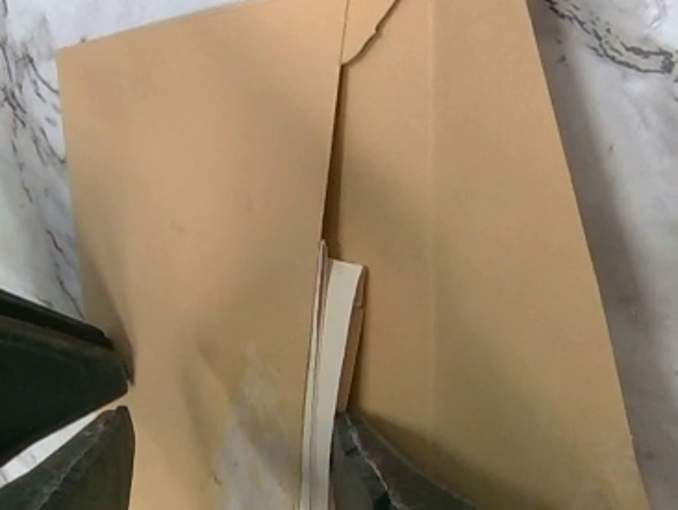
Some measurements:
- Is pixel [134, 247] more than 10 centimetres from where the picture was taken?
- Yes
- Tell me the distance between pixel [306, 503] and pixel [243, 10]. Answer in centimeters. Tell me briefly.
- Close to 10.4 centimetres.
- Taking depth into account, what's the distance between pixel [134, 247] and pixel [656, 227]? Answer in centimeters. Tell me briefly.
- I'd say 11.8 centimetres.
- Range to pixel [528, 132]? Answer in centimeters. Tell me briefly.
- 11.9 centimetres or so.
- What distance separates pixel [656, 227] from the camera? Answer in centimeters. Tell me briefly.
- 11.3 centimetres.
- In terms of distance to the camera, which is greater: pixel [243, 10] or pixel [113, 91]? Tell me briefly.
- The more distant is pixel [113, 91].
